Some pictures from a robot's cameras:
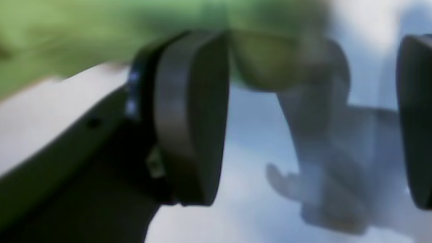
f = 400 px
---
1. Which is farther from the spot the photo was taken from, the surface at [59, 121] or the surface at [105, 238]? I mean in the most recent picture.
the surface at [59, 121]
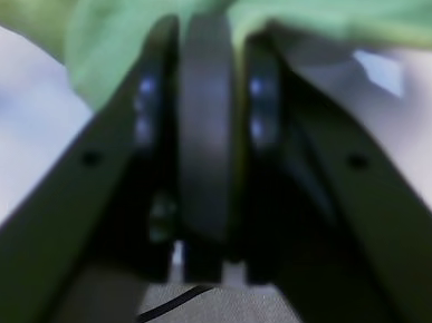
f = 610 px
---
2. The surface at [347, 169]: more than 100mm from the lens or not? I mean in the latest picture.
no
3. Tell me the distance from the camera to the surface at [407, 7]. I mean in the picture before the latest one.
approximately 110mm
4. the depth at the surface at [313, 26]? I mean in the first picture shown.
approximately 126mm
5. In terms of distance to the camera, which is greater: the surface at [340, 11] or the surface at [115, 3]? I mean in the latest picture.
the surface at [115, 3]
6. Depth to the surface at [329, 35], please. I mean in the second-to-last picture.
approximately 129mm
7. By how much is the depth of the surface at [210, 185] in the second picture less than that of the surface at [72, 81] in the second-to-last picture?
111mm
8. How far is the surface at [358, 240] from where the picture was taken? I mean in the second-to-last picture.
approximately 159mm
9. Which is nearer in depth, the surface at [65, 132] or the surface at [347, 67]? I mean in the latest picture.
the surface at [347, 67]
